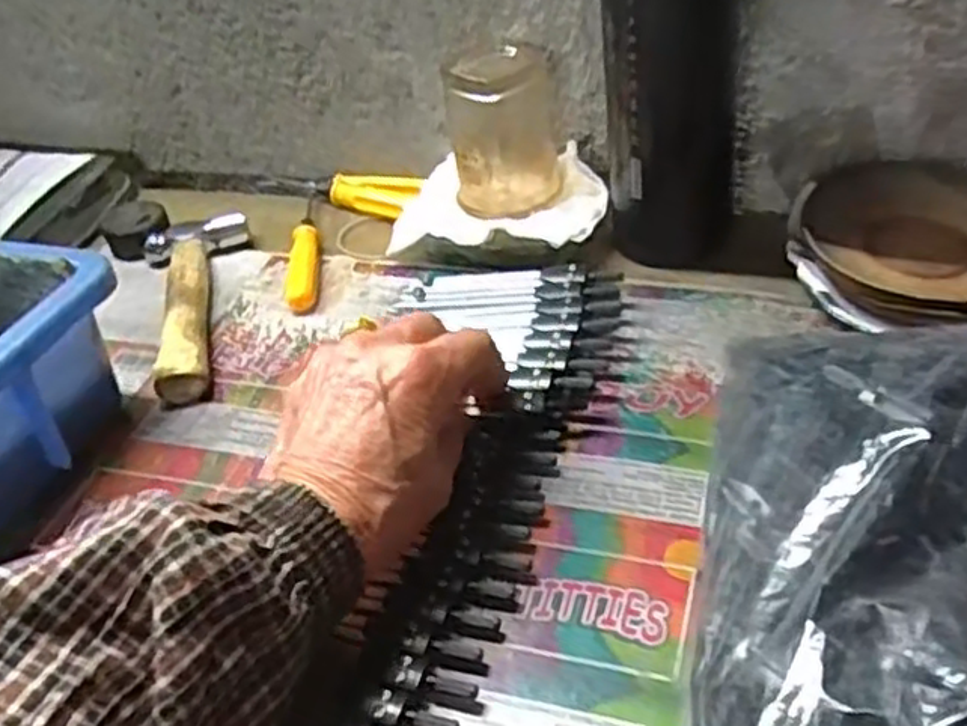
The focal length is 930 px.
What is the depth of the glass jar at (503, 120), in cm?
50.9
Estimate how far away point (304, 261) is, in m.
0.530
